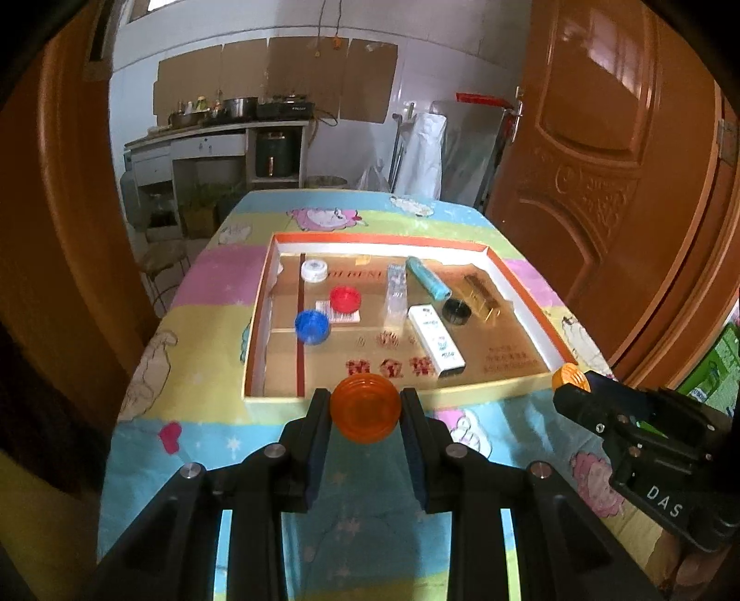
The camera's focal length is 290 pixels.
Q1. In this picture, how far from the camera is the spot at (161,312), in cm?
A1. 107.7 centimetres

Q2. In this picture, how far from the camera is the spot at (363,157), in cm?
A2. 178.2 centimetres

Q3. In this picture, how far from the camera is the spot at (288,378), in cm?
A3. 21.5 centimetres

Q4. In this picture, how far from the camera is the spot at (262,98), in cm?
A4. 139.1 centimetres

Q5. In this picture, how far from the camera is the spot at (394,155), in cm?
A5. 175.2 centimetres

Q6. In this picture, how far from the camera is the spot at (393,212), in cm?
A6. 49.1 centimetres

